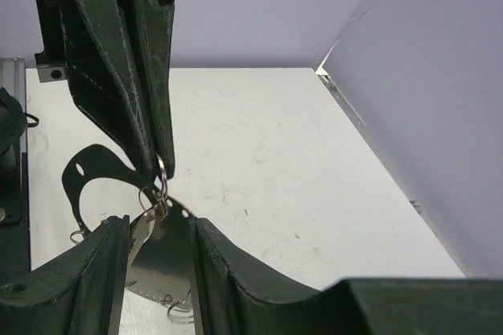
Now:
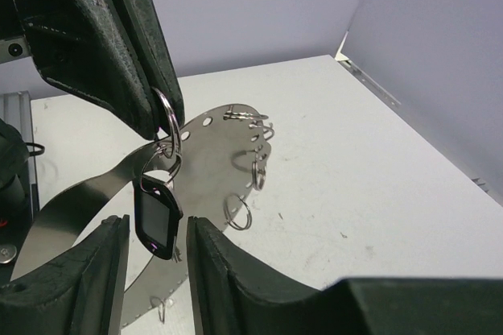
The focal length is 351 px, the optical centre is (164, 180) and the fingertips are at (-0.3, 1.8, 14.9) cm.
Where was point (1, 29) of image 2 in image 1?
[47, 54]
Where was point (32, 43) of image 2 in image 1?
[70, 74]
